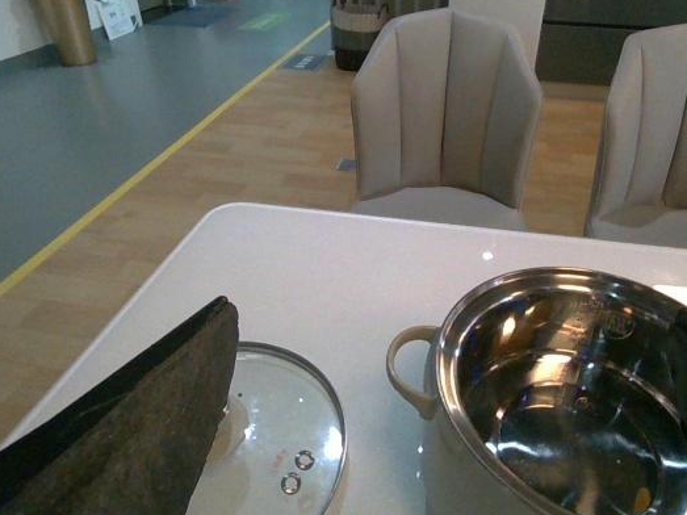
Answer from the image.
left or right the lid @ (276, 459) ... left
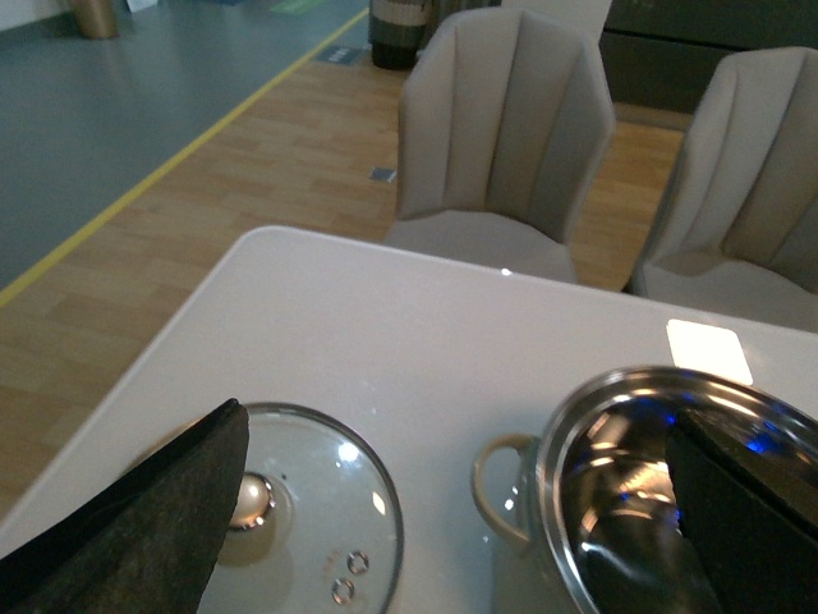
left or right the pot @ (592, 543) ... right
